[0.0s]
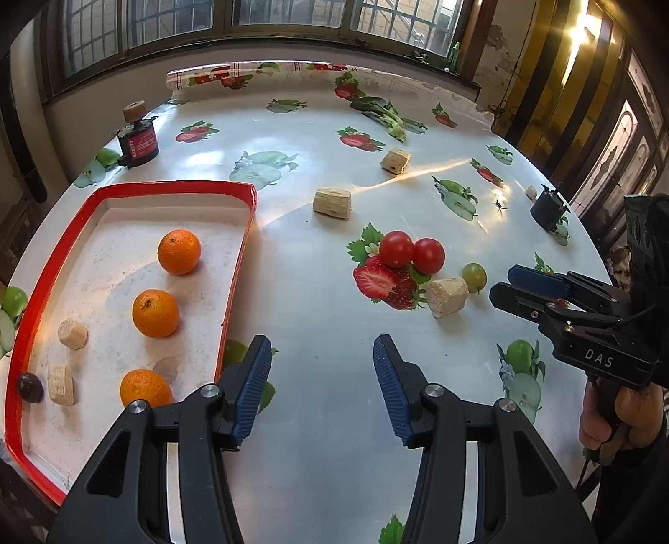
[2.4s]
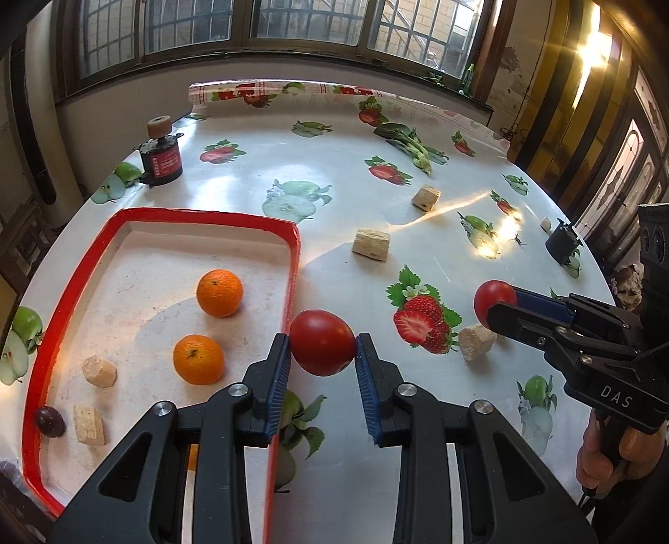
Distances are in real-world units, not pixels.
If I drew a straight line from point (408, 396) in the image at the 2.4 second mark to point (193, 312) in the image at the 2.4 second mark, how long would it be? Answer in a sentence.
My estimate is 17.6 cm.
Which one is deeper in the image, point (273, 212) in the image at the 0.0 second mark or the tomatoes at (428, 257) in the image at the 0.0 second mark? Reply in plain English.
Point (273, 212) in the image at the 0.0 second mark, by depth.
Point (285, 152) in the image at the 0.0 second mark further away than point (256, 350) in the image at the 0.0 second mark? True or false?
true
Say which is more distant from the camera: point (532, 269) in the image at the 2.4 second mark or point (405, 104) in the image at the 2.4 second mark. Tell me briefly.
point (405, 104) in the image at the 2.4 second mark
